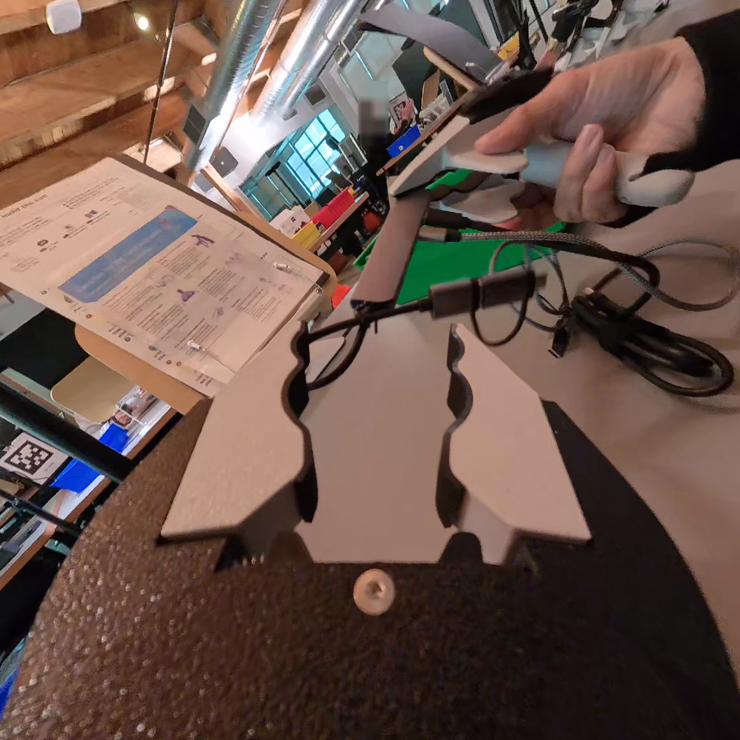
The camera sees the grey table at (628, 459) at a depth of nineteen centimetres.
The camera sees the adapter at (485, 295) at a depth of fourteen centimetres.
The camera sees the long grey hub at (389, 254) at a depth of eighteen centimetres.
